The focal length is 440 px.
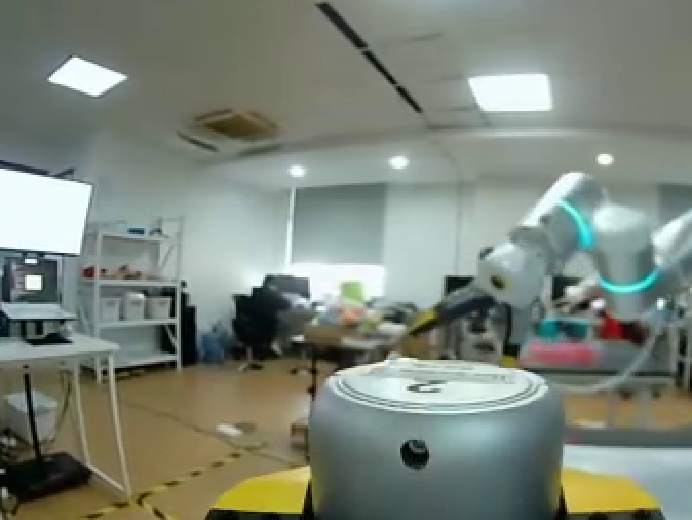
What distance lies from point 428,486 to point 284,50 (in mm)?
3179

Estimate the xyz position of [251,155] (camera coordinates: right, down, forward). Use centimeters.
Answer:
(-116.0, -123.7, 503.6)

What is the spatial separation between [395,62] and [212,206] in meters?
3.260

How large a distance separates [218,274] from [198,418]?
2601mm

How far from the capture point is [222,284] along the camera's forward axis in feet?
17.737

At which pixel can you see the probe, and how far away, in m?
[434,496], 0.064 m

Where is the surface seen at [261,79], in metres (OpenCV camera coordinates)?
(-0.732, -1.441, 3.272)

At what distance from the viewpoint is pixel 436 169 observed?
16.047 feet

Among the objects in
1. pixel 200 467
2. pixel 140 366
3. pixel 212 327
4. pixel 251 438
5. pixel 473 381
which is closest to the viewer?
pixel 473 381

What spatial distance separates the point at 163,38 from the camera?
8.435 feet

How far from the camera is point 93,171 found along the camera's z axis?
418.2 centimetres

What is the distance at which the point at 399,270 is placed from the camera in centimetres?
512.5

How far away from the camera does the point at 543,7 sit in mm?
2004

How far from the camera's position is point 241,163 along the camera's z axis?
5144mm

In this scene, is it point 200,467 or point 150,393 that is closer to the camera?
point 200,467

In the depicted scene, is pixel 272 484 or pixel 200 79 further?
pixel 200 79

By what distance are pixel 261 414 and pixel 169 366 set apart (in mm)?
1942

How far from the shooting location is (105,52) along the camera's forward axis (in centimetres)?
265.3
